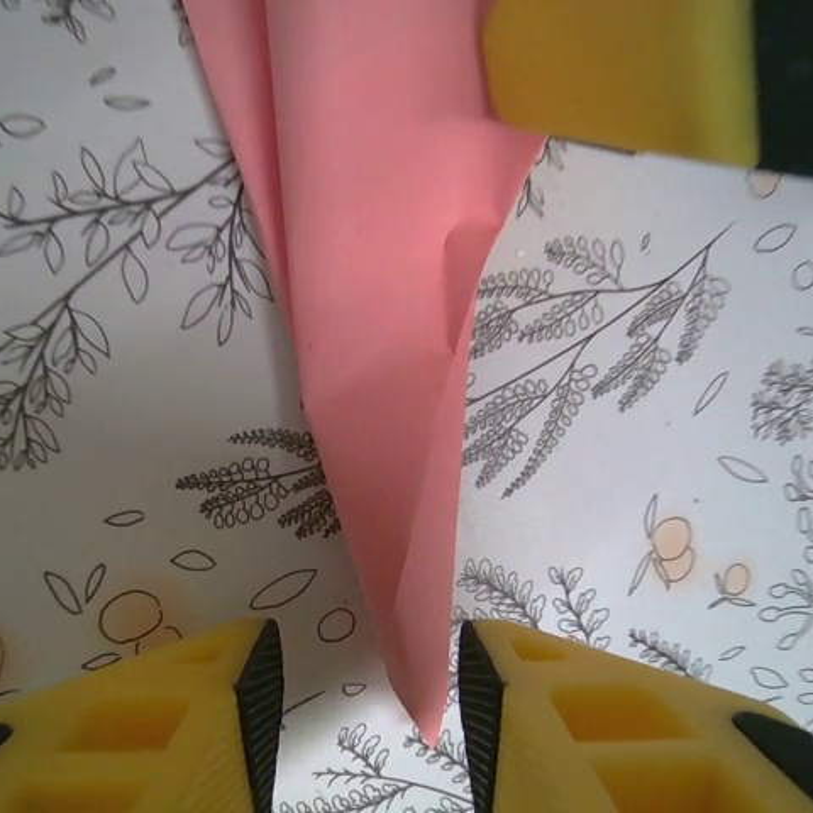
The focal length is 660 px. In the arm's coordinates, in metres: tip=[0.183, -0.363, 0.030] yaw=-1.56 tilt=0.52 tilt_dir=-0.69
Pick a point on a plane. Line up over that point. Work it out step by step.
Plane: pixel (380, 253)
Going straight down, the gripper lands at: (337, 612)
Error right in the image ~ 0.006 m
Error up in the image ~ 0.057 m
Image right, in the arm's axes = (cos(yaw), sin(yaw)) = (cos(-1.56), sin(-1.56)) = (0.011, -1.000)
Image up, in the arm's axes = (-sin(yaw), cos(yaw)) = (1.000, 0.011)
Move = error right * image right + error up * image up = 0.006 * (0.011, -1.000) + 0.057 * (1.000, 0.011) = (0.057, -0.005) m
Target = tip + move = (0.183, -0.363) + (0.057, -0.005) = (0.240, -0.368) m
Length of the move = sqrt(0.057**2 + (-0.005)**2) = 0.057 m
Lined up before moving (within 0.02 m)? 0.057 >= 0.02, so no
